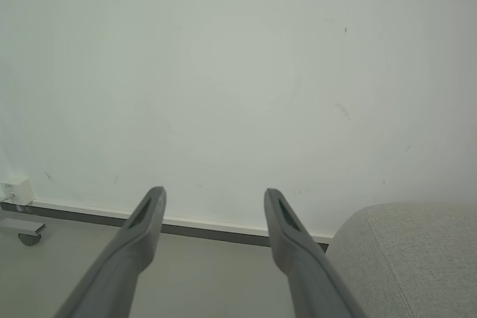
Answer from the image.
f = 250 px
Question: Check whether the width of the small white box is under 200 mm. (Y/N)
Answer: Y

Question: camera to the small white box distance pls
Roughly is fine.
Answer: Its depth is about 854 mm.

